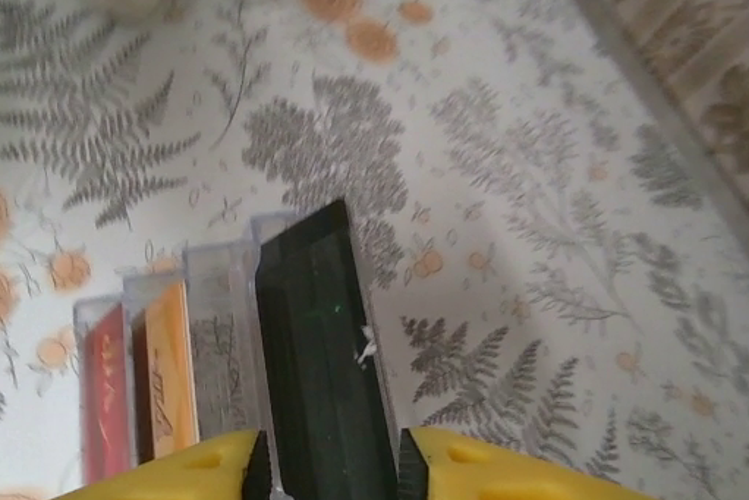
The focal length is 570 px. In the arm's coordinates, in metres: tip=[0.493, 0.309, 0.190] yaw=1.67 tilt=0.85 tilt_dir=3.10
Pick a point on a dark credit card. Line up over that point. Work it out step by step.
Dark credit card: pixel (318, 371)
Going straight down, the gripper lands at: (295, 466)
Gap right in the image ≈ 0.006 m
Gap up in the image ≈ 0.024 m
Image right, in the arm's axes = (cos(yaw), sin(yaw)) = (cos(1.67), sin(1.67)) = (-0.099, 0.995)
Image up, in the arm's axes = (-sin(yaw), cos(yaw)) = (-0.995, -0.099)
Move = gap right × image right + gap up × image up = 0.006 × (-0.099, 0.995) + 0.024 × (-0.995, -0.099) = (-0.024, 0.004) m
Goal = tip + move = (0.493, 0.309) + (-0.024, 0.004) = (0.469, 0.313) m
Distance to move = √((-0.024)² + 0.004²) = 0.024 m
Already lined up (within 0.02 m)? 0.024 ≥ 0.02, so no
